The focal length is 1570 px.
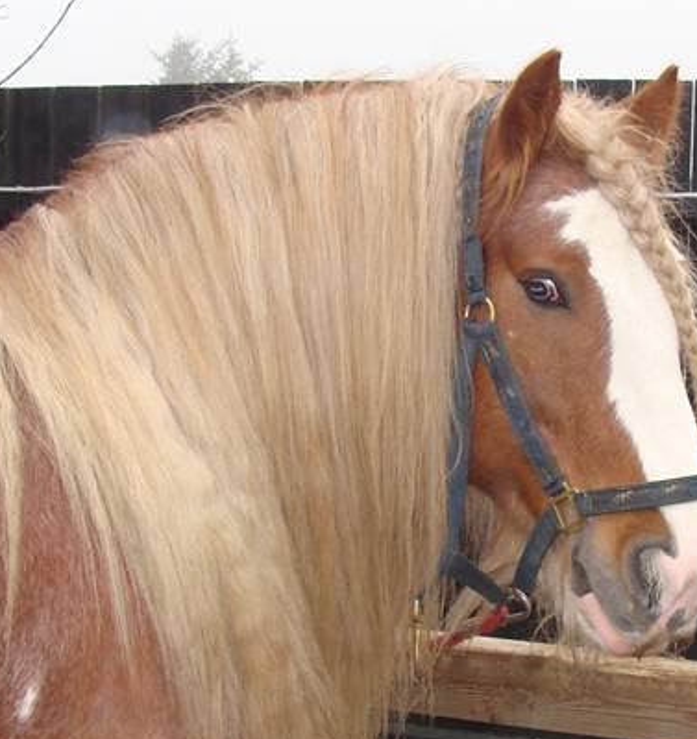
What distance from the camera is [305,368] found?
2.27 meters

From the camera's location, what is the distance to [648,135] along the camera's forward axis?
2588mm

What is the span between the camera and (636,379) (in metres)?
2.23

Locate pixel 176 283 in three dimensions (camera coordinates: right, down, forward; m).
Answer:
(-0.25, -0.12, 2.26)

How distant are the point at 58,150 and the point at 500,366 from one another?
2.83 metres

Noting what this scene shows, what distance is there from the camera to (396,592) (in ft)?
7.79

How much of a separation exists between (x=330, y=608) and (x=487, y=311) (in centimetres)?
49

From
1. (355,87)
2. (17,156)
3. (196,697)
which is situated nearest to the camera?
(196,697)

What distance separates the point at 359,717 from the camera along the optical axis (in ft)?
7.80

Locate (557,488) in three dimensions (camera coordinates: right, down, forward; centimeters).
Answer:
(30, 17, 228)

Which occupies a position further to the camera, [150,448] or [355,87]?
[355,87]

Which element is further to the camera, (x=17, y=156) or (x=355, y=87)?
(x=17, y=156)

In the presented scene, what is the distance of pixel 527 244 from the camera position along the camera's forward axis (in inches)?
91.3

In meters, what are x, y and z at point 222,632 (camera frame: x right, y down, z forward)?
(-0.17, 0.35, 2.08)

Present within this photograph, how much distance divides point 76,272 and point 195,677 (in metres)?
0.61

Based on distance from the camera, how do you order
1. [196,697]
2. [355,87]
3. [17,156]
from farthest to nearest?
[17,156] → [355,87] → [196,697]

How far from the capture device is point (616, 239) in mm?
2302

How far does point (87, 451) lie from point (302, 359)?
0.38m

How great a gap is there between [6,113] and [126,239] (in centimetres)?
278

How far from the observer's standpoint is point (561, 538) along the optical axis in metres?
2.31

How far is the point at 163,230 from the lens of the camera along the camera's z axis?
229 cm

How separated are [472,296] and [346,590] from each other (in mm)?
468
